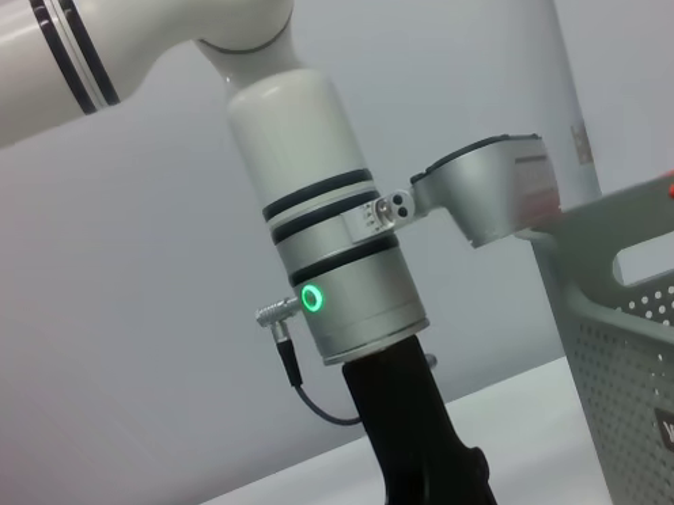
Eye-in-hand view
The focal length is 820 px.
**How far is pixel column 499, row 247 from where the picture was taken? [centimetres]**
86 cm.

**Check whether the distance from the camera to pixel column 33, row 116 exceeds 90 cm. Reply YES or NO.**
NO.

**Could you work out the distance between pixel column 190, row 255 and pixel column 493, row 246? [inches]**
12 in.

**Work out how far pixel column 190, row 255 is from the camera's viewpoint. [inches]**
32 in.

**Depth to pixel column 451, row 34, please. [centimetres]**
81 cm.

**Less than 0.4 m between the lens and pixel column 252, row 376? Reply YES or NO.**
NO.

